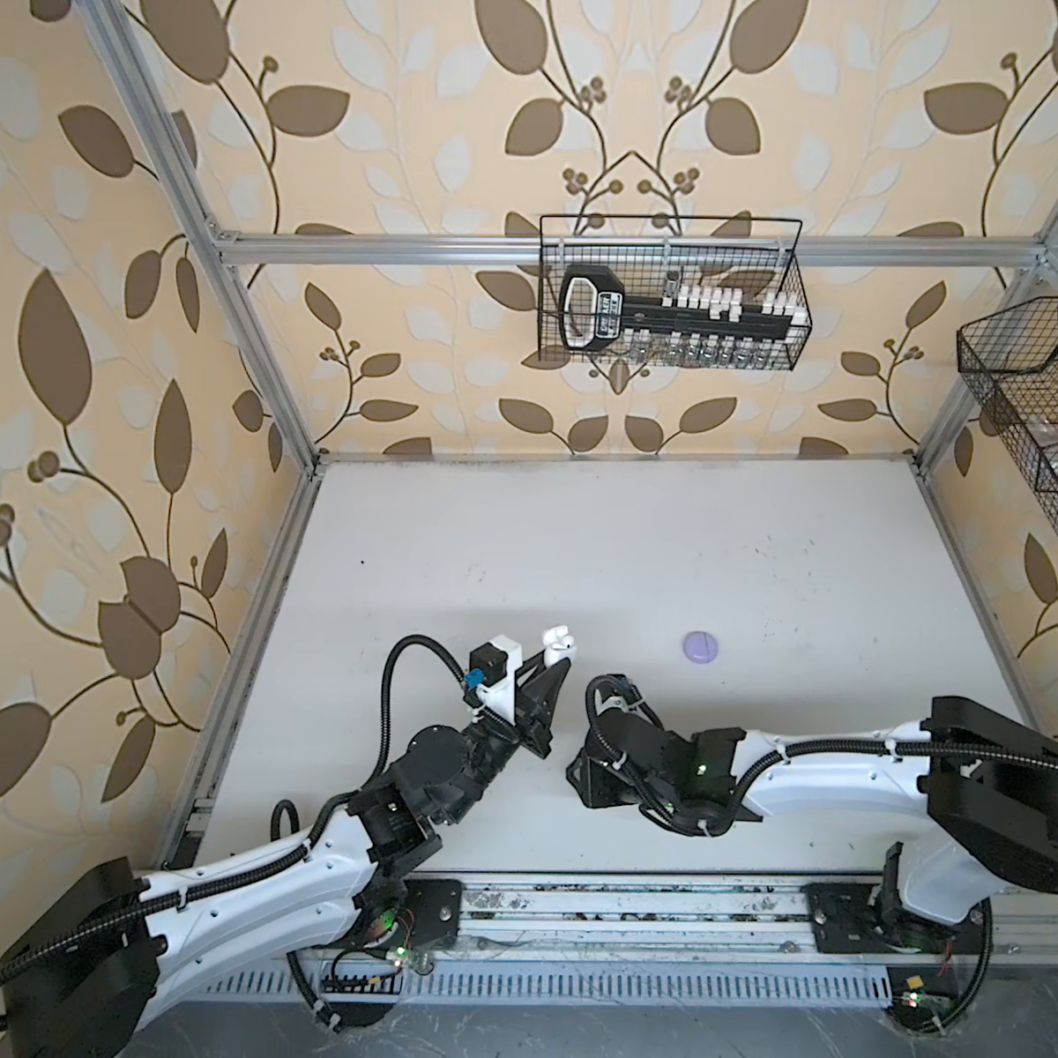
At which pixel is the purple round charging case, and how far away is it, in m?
(702, 647), 0.964 m
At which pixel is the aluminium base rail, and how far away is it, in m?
(502, 920), 0.763 m
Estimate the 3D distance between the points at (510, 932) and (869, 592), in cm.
72.2
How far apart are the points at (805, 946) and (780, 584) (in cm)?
50.0
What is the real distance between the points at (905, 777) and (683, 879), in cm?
41.0
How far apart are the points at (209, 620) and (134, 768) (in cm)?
22.5
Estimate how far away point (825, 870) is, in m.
0.784
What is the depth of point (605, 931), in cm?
74.5
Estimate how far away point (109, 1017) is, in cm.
42.2
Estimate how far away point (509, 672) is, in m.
0.645
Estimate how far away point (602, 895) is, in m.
0.772
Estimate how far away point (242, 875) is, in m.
0.501
